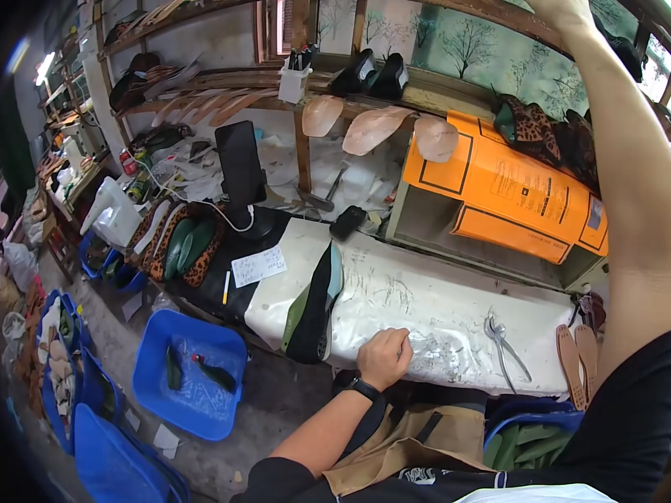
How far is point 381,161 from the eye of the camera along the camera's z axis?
2.230 feet

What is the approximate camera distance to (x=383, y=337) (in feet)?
1.46

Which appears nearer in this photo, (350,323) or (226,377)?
(350,323)

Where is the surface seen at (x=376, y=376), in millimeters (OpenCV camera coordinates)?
(68, 225, 421)

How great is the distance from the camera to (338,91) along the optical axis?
0.46m

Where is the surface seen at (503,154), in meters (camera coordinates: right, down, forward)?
(0.305, -0.181, 0.377)

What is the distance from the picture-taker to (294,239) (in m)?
0.64

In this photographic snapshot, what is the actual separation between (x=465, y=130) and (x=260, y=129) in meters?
0.73

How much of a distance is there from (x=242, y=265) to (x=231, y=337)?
68.0 centimetres

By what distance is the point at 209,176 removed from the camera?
0.78 metres

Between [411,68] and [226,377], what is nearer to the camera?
[411,68]

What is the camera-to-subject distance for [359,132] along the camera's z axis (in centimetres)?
38.3

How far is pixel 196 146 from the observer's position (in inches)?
34.18

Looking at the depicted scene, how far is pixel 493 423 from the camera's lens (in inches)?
21.77

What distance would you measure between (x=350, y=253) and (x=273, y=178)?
35.1 centimetres

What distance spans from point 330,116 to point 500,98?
416 millimetres

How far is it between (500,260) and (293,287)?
536 mm

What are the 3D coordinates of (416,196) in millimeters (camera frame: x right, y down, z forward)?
(207, -143, 632)

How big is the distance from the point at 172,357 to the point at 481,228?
1415 millimetres

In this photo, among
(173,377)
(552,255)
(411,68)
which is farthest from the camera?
(173,377)

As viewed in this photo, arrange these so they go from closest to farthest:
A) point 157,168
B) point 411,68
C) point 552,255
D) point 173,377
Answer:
point 552,255
point 411,68
point 157,168
point 173,377

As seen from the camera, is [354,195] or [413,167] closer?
[413,167]

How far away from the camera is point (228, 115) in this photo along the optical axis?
0.40 meters
